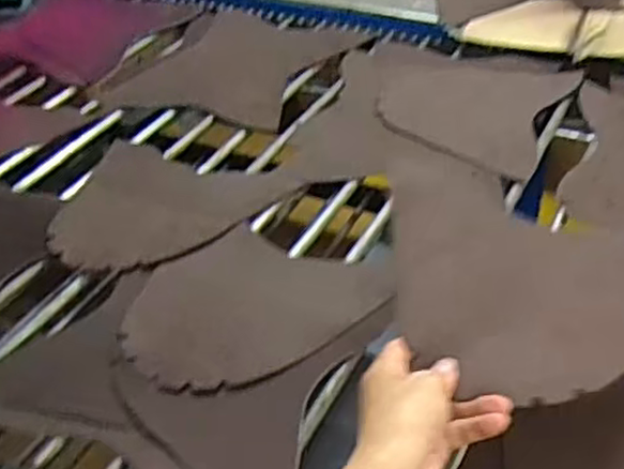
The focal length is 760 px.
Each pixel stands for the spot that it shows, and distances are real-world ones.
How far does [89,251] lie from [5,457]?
0.235 meters

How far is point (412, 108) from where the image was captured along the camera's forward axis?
93.9cm

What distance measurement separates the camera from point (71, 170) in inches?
34.94

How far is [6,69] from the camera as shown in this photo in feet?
3.574

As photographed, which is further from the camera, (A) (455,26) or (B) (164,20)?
(B) (164,20)

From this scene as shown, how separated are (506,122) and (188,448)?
544mm

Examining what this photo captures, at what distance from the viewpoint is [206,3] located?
1.256m

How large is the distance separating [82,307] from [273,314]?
6.87 inches

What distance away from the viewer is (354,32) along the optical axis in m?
1.133

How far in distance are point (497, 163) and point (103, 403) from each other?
0.485 metres

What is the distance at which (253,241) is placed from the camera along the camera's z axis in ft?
2.510

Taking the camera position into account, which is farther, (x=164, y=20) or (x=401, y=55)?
(x=164, y=20)

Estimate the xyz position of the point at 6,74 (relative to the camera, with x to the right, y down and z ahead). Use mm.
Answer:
(-430, -225, 1081)

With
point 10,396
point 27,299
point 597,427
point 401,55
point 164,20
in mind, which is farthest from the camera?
point 164,20

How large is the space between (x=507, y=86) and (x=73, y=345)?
0.622 metres

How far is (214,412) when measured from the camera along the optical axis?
1.975 ft

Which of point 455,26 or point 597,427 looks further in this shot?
point 455,26

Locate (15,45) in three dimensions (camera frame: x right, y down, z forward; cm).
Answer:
(-43.9, -27.9, 113.6)

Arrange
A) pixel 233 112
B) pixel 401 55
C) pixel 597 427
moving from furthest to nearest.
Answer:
pixel 401 55
pixel 233 112
pixel 597 427

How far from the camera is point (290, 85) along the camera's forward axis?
3.313 feet

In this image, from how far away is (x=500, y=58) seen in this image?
1033 millimetres

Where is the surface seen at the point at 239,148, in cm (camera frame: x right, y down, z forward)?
(-8.7, -10.2, 90.7)

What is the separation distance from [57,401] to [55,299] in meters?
0.126
